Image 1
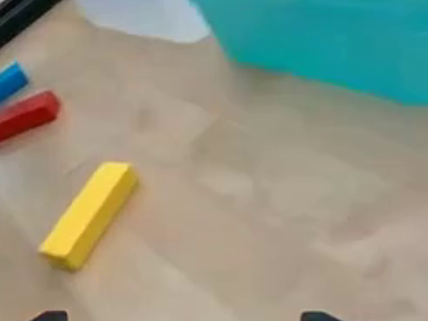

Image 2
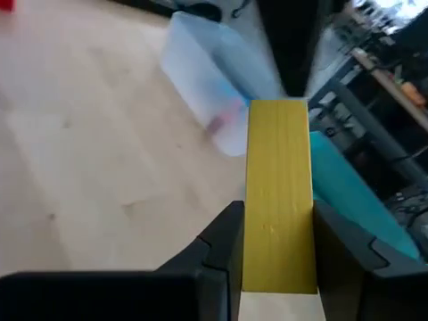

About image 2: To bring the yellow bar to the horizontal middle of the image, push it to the left.
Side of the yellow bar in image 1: left.
